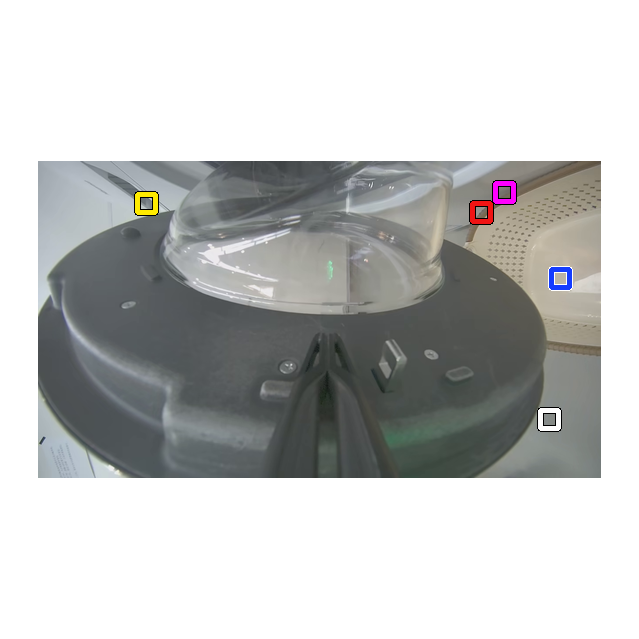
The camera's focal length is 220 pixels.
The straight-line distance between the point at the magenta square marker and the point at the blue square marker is 16 cm.
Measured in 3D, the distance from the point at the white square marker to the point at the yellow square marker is 85 cm.
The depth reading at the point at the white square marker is 42 cm.
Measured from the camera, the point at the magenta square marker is 28 cm away.
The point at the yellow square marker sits 34 cm from the camera.
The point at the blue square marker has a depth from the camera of 31 cm.
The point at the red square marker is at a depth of 33 cm.
